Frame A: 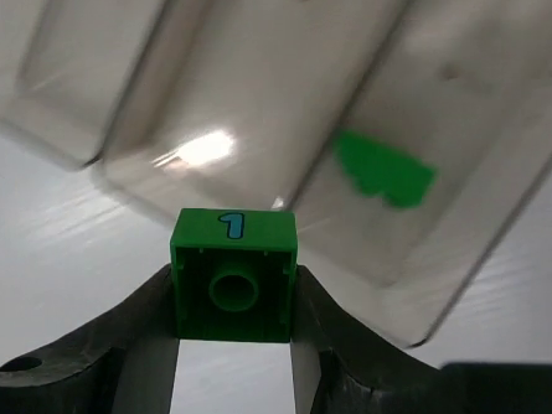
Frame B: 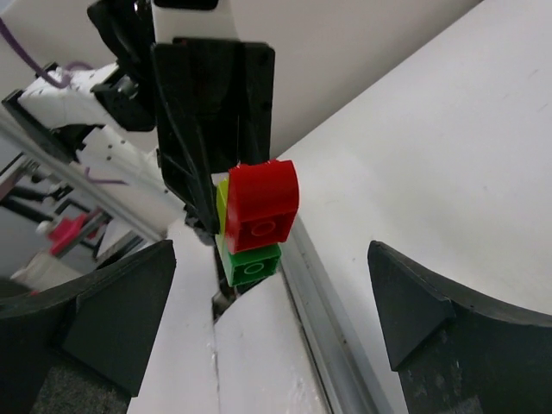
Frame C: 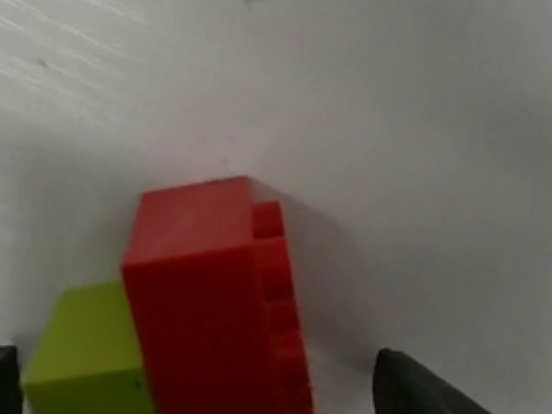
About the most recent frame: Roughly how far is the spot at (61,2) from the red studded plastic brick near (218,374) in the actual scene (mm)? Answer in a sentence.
The distance is about 64 mm.
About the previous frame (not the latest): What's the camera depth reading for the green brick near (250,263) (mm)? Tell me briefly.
Around 204 mm.
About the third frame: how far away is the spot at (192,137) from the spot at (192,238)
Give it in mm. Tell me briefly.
Estimated: 26 mm.
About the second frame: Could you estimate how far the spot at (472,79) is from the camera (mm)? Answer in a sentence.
Its depth is about 585 mm.
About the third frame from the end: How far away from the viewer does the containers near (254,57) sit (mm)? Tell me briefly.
Looks like 244 mm.
